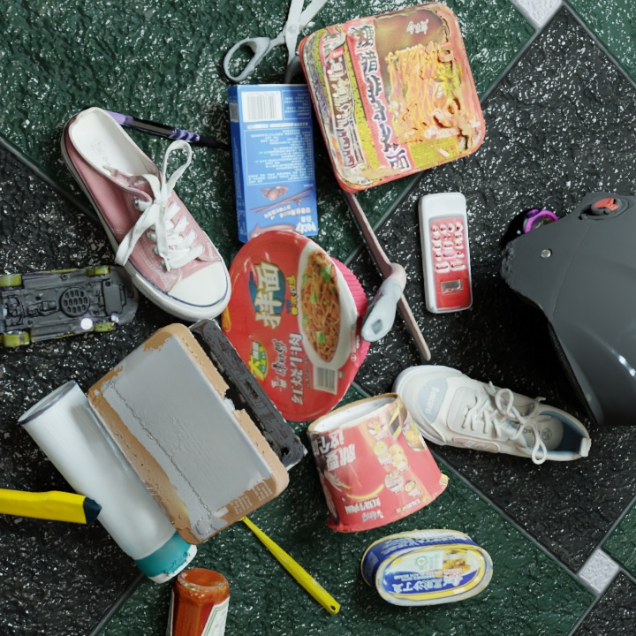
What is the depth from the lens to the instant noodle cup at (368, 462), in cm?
86.8
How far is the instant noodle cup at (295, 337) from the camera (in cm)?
82.1
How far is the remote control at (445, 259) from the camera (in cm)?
92.4
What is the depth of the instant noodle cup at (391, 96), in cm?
85.1
